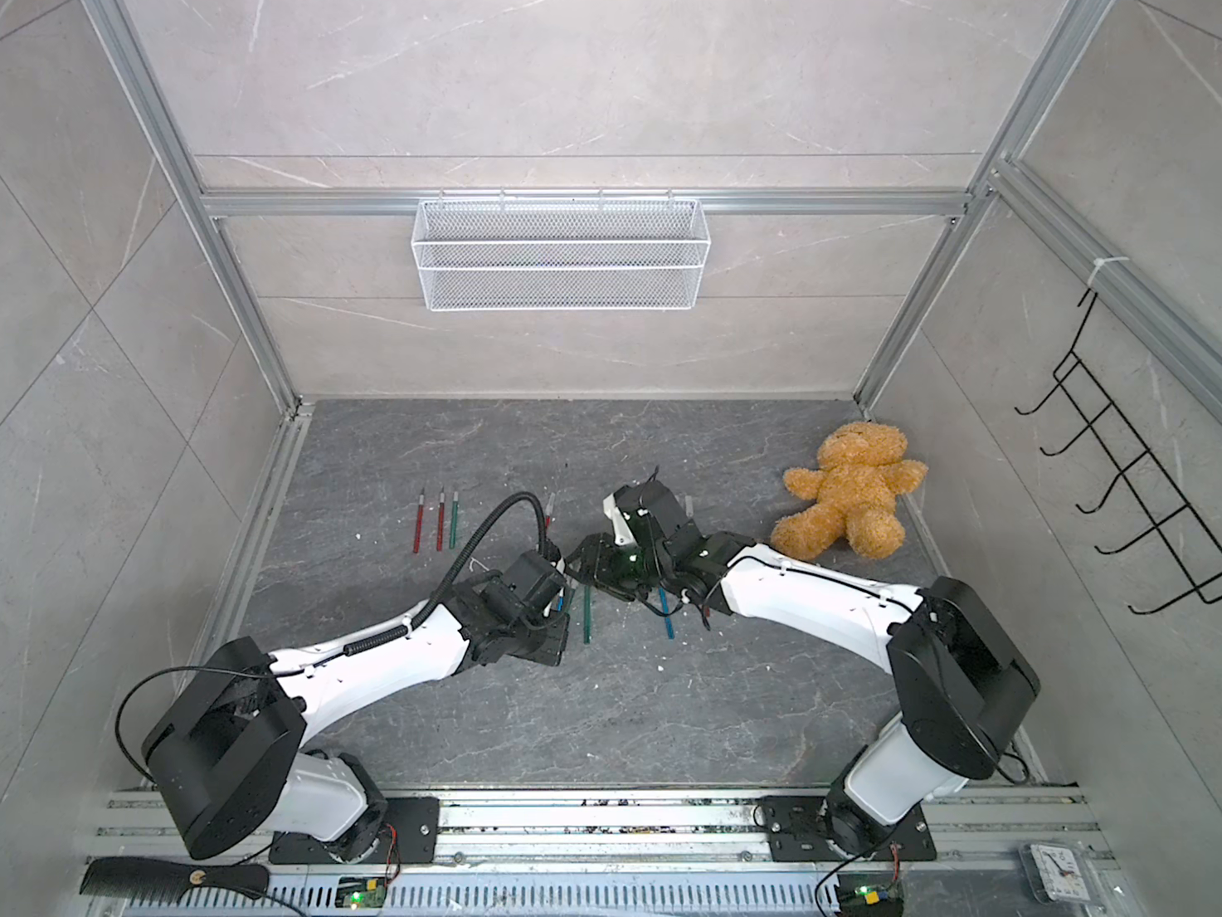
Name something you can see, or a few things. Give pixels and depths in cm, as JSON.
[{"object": "aluminium mounting rail", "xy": [495, 853], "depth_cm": 74.3}, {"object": "white wire mesh basket", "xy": [467, 264], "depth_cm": 89.6}]
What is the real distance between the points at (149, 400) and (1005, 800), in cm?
127.4
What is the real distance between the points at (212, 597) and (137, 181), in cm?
64.2
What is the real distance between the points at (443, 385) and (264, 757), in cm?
90.8
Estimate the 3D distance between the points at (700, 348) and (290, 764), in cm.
98.3
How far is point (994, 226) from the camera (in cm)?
93.2
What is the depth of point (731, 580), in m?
0.608
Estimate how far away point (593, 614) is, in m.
0.937
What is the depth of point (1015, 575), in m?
0.914
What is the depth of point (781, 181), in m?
0.933
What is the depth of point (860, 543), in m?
0.892
